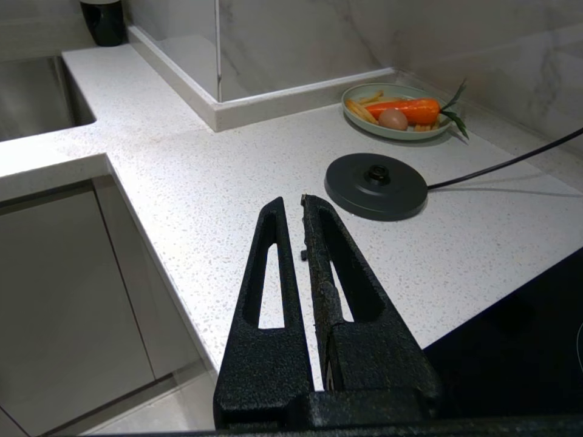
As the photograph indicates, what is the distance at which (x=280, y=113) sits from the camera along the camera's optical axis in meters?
0.688

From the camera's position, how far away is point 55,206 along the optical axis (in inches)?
23.14

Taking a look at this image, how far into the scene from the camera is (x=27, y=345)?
72.6 centimetres

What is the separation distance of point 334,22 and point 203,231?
1.421ft

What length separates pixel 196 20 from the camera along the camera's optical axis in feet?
1.946

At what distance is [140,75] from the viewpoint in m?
0.782

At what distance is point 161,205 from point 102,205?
0.205m

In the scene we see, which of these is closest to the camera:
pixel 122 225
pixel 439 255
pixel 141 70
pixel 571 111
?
pixel 439 255

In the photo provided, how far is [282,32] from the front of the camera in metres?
0.613

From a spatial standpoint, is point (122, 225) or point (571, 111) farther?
point (122, 225)

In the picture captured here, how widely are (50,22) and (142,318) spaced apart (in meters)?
0.701

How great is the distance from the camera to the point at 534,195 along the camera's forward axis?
56.2 cm

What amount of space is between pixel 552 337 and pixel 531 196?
0.786ft

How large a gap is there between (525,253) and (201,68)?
535mm

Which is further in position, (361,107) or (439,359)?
(361,107)

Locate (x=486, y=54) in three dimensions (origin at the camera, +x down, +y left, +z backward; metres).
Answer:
(-0.264, -0.313, -0.644)

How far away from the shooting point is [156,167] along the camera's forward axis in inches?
21.65

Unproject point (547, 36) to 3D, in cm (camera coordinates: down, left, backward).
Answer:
(-25.1, -35.1, -55.6)

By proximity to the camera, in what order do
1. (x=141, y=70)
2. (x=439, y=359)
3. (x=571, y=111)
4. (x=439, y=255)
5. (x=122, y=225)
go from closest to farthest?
(x=439, y=359) → (x=439, y=255) → (x=571, y=111) → (x=122, y=225) → (x=141, y=70)

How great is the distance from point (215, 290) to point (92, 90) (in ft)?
1.773

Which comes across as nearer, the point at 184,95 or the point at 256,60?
the point at 256,60

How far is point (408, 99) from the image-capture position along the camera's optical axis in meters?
0.742

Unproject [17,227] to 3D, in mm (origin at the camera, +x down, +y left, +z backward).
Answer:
(13, 419, -572)
